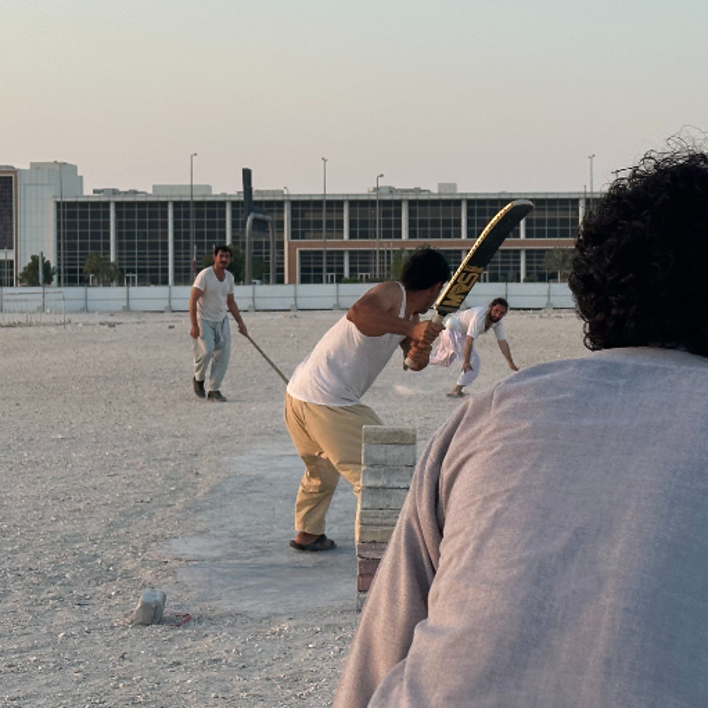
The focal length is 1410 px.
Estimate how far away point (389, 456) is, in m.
6.203
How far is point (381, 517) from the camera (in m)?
6.027
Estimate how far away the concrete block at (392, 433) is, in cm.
620.7
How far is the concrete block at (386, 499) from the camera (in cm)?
612.5
